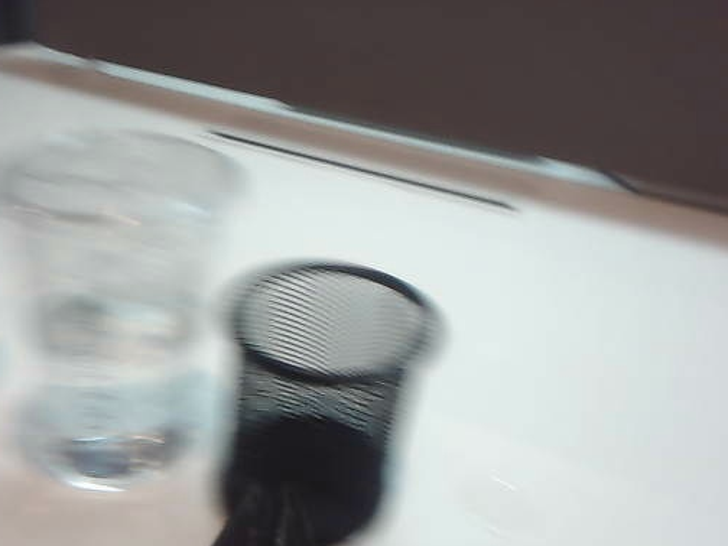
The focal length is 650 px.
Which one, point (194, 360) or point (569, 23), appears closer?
point (194, 360)

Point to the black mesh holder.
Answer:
(324, 377)

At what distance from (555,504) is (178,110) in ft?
2.29

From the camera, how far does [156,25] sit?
89.7cm

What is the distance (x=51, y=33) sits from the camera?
977 millimetres

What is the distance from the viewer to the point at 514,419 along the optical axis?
37.9 cm

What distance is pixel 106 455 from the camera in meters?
0.29

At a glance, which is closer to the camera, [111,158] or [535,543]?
[111,158]

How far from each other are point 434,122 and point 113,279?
0.63 metres

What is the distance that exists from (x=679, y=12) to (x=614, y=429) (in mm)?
476

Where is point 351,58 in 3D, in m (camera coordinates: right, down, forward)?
(-0.015, -0.267, 0.812)

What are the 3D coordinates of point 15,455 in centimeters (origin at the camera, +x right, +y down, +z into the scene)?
(-16.6, 8.7, 30.8)

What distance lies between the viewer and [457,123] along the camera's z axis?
0.80m

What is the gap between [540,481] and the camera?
33.9 cm

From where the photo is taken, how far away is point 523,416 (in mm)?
383

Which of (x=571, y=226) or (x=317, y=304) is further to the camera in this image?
(x=571, y=226)

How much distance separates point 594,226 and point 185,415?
462 mm

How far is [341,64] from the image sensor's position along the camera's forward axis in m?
0.82
